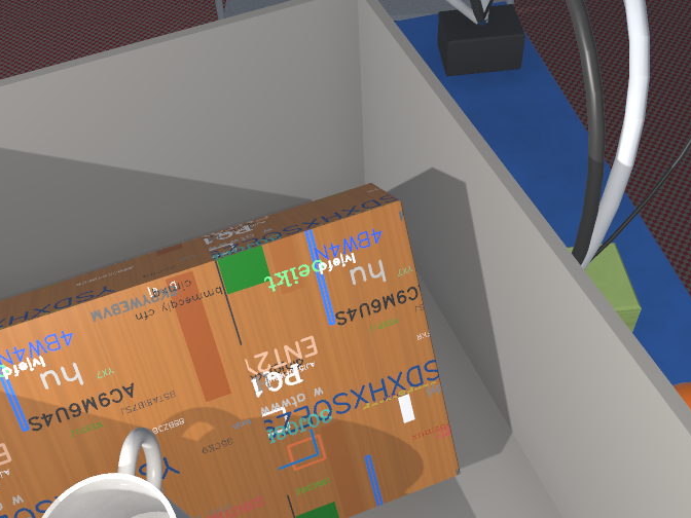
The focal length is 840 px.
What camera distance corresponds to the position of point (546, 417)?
57.7cm

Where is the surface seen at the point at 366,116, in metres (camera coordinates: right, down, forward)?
(0.019, -0.128, 0.756)

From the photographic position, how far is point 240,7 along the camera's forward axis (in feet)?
5.53

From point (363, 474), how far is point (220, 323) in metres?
0.15

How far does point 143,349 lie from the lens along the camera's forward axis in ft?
1.66

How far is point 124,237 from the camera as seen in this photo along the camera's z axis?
766 millimetres

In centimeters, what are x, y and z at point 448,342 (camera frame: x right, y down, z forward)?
(8.7, 7.0, 70.8)

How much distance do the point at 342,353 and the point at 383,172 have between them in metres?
0.26

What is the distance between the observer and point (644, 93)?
1.941 ft

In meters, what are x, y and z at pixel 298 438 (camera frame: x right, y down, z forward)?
(-0.031, 0.119, 0.555)

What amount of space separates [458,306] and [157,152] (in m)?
0.28

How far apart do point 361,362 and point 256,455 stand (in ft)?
0.30

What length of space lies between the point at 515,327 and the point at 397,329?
0.09 m

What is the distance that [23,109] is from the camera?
0.63 metres

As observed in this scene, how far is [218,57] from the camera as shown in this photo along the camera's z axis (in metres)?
0.66

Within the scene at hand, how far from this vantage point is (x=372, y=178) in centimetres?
80.2

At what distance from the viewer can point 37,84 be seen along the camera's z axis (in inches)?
24.44

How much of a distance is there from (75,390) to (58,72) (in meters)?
0.25
